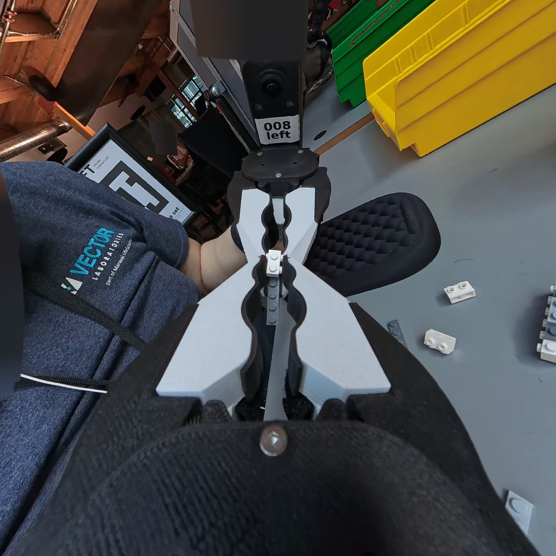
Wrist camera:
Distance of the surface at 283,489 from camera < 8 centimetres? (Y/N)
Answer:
Y.
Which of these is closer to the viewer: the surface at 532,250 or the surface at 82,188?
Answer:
The surface at 532,250.
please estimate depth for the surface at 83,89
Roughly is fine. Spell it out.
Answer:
Four hundred thirty centimetres.
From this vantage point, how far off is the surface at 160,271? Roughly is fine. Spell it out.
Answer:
Thirty centimetres.
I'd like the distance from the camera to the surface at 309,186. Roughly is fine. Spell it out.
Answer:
Twenty centimetres.
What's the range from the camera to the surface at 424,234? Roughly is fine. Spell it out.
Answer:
Twenty-one centimetres.
